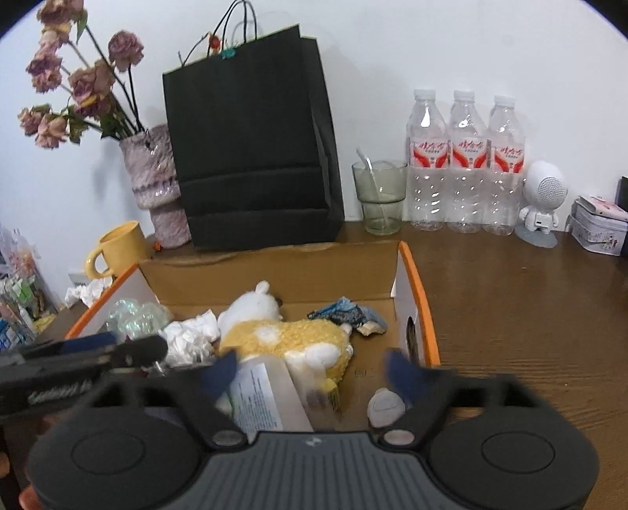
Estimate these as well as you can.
Q1. I need to know: is the bluish rag seen at (349, 314) over 4.7 in from the camera? Return a boolean.
A1. True

Q2. Estimate the camera's range to the white bottle seen at (267, 396). Use inches. A rough figure will do. Answer in a sentence.
A2. I'd say 6 in.

Q3. Which has more distance from the camera: the black paper bag seen at (251, 157) or the box seen at (275, 271)? Answer in a sentence.
A3. The black paper bag is the farther one.

Q4. Which has the larger distance to the camera, the spot at (416, 103) or the plush toy seen at (287, 337)? Tell me briefly.
A4. Looks like the spot at (416, 103).

